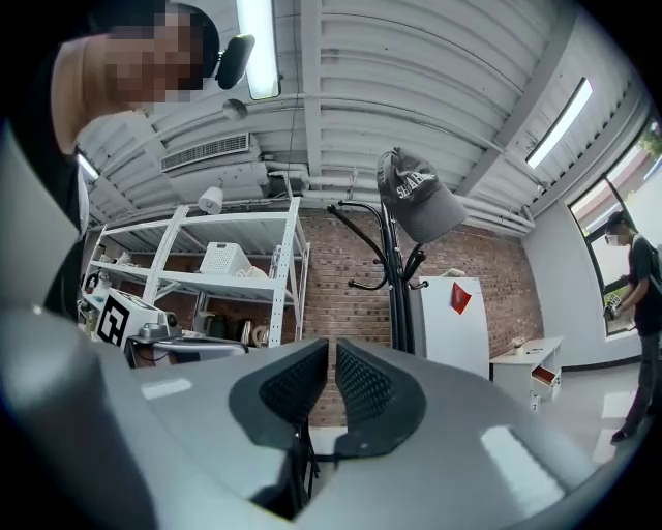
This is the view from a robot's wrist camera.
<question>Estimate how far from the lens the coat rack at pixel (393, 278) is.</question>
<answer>0.378 meters.</answer>
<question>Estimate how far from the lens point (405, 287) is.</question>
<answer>0.365 meters.</answer>
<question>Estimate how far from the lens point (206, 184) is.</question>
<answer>1.356 meters.</answer>
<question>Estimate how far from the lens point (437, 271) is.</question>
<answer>1.518 meters.</answer>
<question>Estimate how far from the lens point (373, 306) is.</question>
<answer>1.366 meters.</answer>
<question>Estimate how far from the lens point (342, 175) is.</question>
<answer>1.708 meters.</answer>
